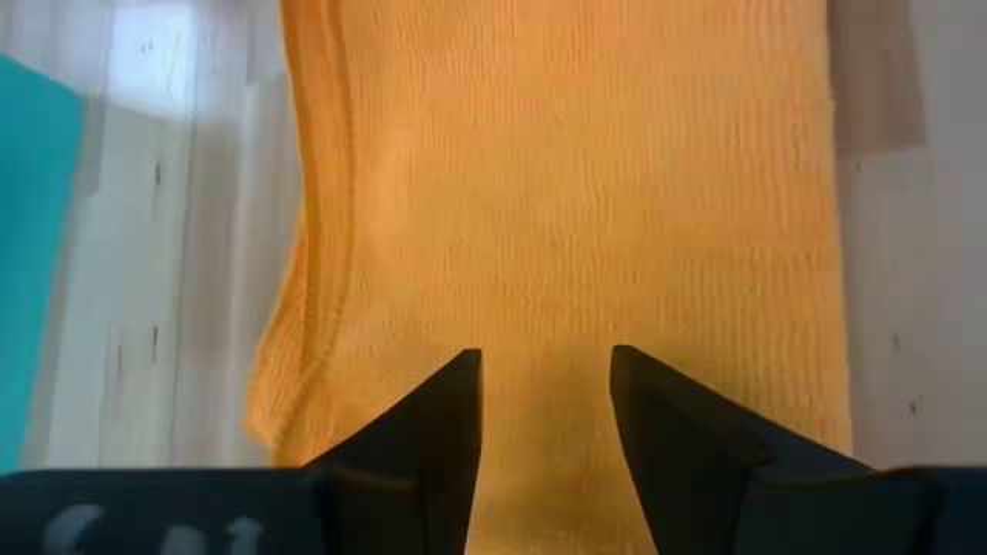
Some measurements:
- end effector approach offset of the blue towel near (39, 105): 16.9 cm
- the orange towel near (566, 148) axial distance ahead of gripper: 5.6 cm
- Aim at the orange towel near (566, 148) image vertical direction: Up
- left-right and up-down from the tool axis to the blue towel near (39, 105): 24.3 cm left / 5.4 cm up
